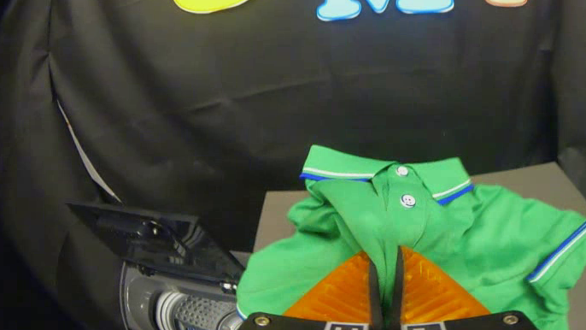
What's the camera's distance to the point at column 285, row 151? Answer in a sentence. From the lens, the point at column 285, row 151 is about 87.1 cm away.
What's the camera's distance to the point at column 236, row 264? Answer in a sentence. From the lens, the point at column 236, row 264 is about 42.8 cm away.
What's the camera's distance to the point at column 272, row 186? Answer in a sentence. From the lens, the point at column 272, row 186 is about 95.1 cm away.
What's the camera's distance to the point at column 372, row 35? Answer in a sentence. From the lens, the point at column 372, row 35 is about 63.4 cm away.
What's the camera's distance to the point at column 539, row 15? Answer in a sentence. From the lens, the point at column 539, row 15 is about 47.8 cm away.
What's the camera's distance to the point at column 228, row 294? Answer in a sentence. From the lens, the point at column 228, row 294 is about 47.3 cm away.
